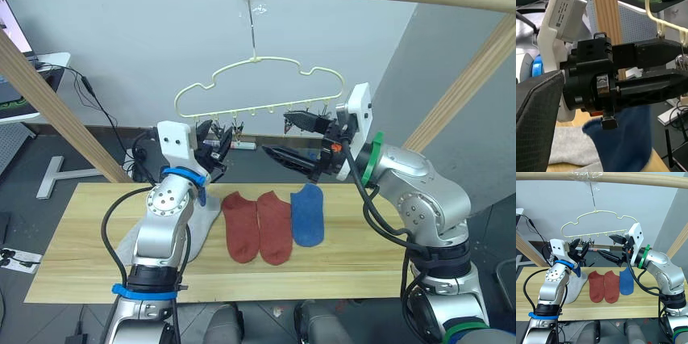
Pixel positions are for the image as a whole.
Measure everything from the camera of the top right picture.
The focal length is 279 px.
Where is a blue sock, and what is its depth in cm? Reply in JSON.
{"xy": [624, 144], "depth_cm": 30.9}
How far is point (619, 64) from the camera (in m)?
0.265
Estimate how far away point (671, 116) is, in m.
1.346
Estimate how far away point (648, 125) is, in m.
0.315
